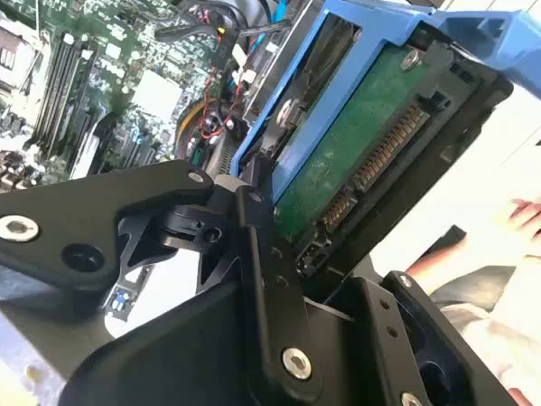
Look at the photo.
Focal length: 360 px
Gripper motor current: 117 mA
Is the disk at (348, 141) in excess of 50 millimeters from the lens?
yep
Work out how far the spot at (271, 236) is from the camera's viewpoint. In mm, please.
99
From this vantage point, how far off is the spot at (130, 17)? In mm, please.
372
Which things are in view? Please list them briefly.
Black gripper, circuit boards, cables, blue plastic frame, a person's hand
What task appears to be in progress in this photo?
A computer appears to be undergoing disassembly or assembly, with the gripper positioned near one of its parts.
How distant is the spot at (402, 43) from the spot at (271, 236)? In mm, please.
71
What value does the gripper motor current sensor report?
The gripper motor current sensor reports 117 mA.
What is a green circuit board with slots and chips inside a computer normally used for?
It is normally used to connect a computer's components so that they can work together.
